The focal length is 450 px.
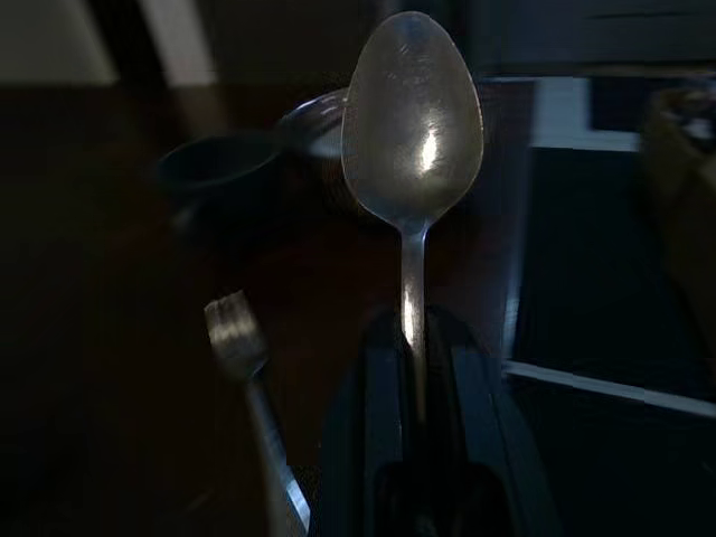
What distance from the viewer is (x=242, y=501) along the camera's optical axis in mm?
177

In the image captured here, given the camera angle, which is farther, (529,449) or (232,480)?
(232,480)

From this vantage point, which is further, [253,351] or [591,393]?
[591,393]

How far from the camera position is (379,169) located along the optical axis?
0.433 feet

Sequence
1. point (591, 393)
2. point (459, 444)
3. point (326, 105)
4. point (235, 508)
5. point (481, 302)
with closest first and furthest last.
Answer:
point (459, 444) < point (235, 508) < point (481, 302) < point (326, 105) < point (591, 393)

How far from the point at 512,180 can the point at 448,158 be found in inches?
9.77

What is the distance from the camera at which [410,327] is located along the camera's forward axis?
0.328 ft

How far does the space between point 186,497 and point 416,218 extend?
14.8 centimetres

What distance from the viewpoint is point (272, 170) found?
0.295m

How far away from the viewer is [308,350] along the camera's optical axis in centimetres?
23.1

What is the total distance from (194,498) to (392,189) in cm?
14.7

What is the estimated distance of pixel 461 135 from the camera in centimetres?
12.9

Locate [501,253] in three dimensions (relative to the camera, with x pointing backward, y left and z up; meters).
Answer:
(-0.285, -0.090, 0.006)

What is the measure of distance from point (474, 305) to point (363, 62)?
15.6 cm

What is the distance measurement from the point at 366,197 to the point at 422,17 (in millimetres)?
55

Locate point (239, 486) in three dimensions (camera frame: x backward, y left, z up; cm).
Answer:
(-18.2, 4.8, -8.9)

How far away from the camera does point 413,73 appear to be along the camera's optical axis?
5.13 inches

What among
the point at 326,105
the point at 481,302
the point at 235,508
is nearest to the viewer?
the point at 235,508

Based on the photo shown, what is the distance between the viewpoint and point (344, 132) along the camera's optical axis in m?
0.139

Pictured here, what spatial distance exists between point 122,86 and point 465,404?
992mm

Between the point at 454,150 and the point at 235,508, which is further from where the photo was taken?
the point at 235,508

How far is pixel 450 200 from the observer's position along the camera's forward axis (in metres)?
0.128

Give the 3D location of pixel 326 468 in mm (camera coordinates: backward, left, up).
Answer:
(-67, 5, -30)
